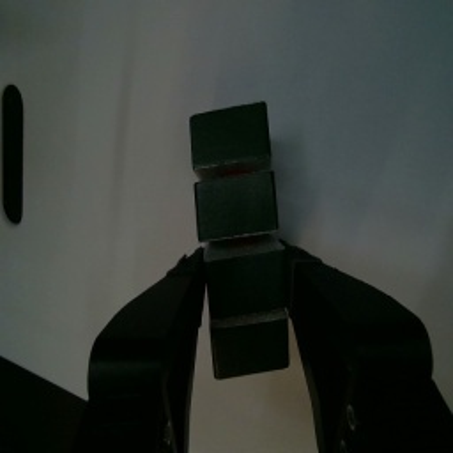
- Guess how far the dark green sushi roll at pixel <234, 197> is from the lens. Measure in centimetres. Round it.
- 11 cm
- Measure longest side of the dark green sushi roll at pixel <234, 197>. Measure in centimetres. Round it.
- 3 cm
